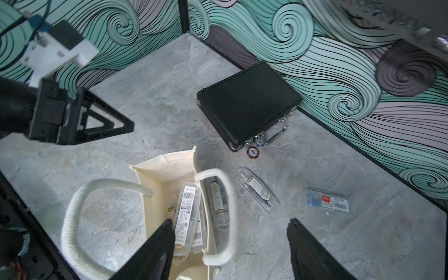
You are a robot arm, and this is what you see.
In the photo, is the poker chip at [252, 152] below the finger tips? No.
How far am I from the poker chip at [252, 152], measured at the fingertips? 40.9 cm.
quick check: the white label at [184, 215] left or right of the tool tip Left.
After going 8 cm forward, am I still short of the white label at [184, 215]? Yes.
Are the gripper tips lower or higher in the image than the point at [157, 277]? Higher.
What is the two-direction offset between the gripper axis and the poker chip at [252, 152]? 7.9 cm right / 16.9 cm down.
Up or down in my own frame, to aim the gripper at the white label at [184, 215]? Down.
